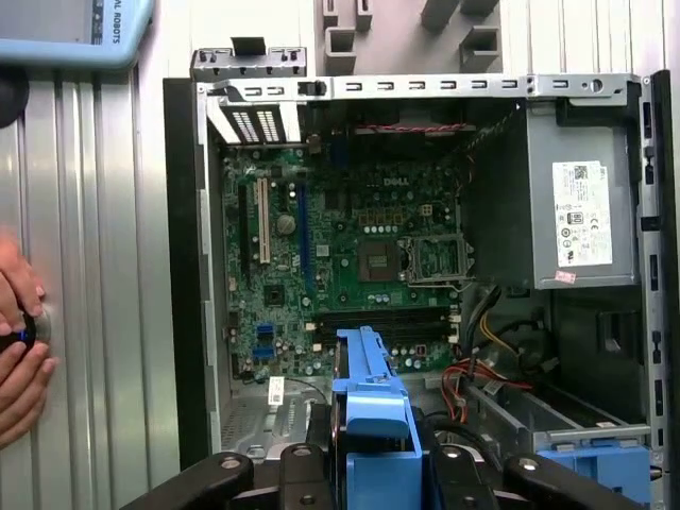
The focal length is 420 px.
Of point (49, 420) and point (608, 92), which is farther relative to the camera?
point (49, 420)

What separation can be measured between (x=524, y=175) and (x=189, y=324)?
266 mm

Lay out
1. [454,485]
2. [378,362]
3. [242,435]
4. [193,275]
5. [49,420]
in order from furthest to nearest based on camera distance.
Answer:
1. [49,420]
2. [242,435]
3. [193,275]
4. [378,362]
5. [454,485]

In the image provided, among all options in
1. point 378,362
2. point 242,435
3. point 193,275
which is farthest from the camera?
point 242,435

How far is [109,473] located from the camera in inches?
17.44

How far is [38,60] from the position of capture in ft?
1.351

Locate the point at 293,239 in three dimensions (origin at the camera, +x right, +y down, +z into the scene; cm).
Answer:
(-4.8, -2.2, 43.8)

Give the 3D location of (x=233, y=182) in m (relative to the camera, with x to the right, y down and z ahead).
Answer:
(-0.110, -0.081, 0.434)

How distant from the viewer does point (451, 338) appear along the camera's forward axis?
1.412ft

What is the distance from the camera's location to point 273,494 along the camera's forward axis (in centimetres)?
10.0

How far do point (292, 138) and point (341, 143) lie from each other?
0.050 m

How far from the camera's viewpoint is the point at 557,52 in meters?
0.472

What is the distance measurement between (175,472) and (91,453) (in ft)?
0.300

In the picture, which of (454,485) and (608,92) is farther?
(608,92)

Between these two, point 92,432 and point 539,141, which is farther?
point 92,432

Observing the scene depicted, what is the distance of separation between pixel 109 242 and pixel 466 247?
0.373 metres

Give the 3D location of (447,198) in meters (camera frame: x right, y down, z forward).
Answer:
(0.115, -0.066, 0.448)

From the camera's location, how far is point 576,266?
0.311 m

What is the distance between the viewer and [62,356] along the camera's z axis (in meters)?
0.441

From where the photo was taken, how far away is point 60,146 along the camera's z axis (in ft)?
1.444

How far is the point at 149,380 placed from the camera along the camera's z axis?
0.446 m

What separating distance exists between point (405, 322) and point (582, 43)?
14.87 inches

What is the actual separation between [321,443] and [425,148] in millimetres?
292
